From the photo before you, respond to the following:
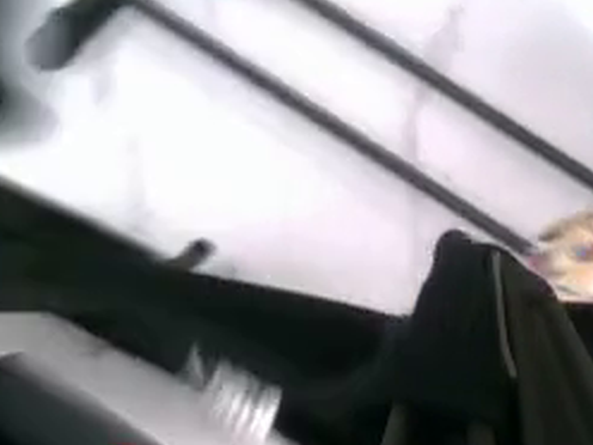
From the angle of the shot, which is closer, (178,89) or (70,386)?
(70,386)

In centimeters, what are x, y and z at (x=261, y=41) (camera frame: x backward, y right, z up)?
(-108.6, -4.1, 24.1)

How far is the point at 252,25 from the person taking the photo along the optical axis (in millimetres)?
1095

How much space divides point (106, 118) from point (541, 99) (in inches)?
22.91

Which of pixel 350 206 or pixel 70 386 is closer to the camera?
pixel 70 386

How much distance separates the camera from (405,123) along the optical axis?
1.05m

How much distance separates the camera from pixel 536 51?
1.10 meters

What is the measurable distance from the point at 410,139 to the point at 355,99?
3.64 inches

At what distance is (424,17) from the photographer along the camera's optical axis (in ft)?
3.63

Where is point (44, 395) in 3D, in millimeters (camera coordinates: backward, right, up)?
(-640, -199, -140)

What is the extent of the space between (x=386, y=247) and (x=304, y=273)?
0.359 ft

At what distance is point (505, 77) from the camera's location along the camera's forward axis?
1.08 meters

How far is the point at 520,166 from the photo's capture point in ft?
3.40

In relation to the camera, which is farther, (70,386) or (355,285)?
(355,285)

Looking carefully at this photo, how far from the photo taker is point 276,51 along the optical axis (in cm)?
108.1

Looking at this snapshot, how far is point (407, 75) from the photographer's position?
1.08 metres

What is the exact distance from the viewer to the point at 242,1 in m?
1.11

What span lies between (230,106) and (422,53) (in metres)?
0.28

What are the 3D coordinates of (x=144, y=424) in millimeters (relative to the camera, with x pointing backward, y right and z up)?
(-626, -119, -162)

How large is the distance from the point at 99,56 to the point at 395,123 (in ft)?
1.28

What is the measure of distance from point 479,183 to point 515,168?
57 mm
